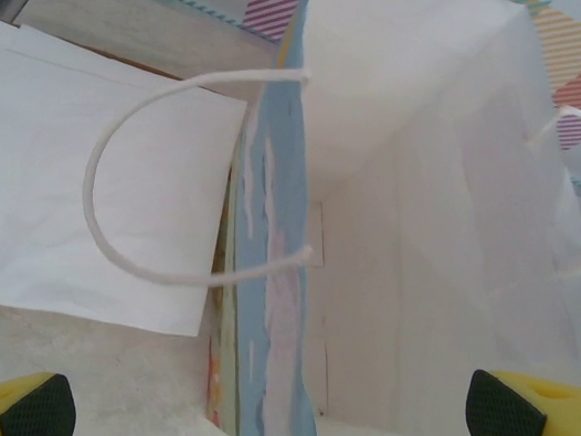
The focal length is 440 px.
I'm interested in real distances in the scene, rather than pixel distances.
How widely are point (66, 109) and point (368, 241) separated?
0.267 metres

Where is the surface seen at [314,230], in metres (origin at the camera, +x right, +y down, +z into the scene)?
(0.024, 0.013, 0.447)

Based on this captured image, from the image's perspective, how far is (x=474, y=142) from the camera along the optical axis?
0.803 ft

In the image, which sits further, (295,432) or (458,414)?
(458,414)

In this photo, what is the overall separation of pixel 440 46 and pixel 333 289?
0.783 ft

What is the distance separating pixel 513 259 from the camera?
0.702 ft

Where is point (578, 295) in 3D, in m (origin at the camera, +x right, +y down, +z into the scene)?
(0.118, 0.032, 0.182)

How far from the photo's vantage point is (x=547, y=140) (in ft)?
0.661

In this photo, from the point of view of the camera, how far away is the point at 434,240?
0.273 metres

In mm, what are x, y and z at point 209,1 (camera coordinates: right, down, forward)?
(-95, -251, 504)

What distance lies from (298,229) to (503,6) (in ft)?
0.542

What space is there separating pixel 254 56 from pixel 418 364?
376 millimetres

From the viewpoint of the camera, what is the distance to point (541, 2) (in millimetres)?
418

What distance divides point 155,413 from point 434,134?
30.0cm

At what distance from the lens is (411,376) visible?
0.284m

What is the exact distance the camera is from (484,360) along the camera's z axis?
0.225m

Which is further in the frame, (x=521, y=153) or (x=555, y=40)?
(x=555, y=40)

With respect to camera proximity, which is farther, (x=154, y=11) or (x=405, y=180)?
(x=154, y=11)

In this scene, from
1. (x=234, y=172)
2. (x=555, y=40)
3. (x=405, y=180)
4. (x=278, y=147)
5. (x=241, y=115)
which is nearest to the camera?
(x=278, y=147)

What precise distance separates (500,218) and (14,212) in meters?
0.317

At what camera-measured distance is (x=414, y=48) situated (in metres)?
0.235

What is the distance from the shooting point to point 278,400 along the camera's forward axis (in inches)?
6.52

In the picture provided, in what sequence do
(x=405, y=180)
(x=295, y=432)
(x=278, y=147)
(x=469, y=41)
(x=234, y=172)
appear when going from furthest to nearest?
1. (x=234, y=172)
2. (x=405, y=180)
3. (x=469, y=41)
4. (x=278, y=147)
5. (x=295, y=432)
